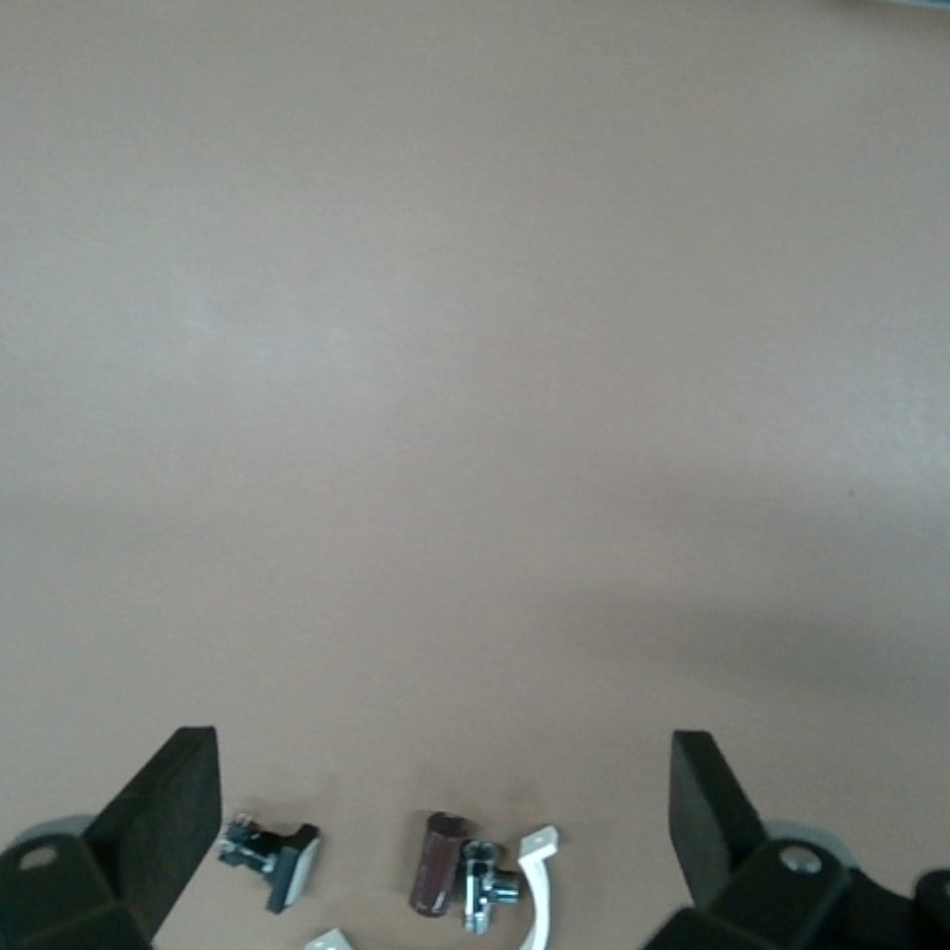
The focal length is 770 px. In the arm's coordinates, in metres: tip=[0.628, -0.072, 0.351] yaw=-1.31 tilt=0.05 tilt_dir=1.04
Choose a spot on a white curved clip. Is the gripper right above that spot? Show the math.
White curved clip: at (537, 846)
Spot straight below the gripper: (498, 548)
Gap right in the image ~ 0.021 m
Gap up in the image ~ -0.203 m
Image right, in the arm's axes = (cos(yaw), sin(yaw)) = (cos(-1.31), sin(-1.31)) = (0.258, -0.966)
Image up, in the arm's axes = (-sin(yaw), cos(yaw)) = (0.966, 0.258)
Move = gap right * image right + gap up * image up = 0.021 * (0.258, -0.966) + (-0.203) * (0.966, 0.258) = (-0.191, -0.073) m
Goal = tip + move = (0.628, -0.072) + (-0.191, -0.073) = (0.437, -0.145) m
Distance to move = sqrt((-0.191)**2 + (-0.073)**2) = 0.204 m
Lined up (within 0.02 m)? 0.204 >= 0.02, so no
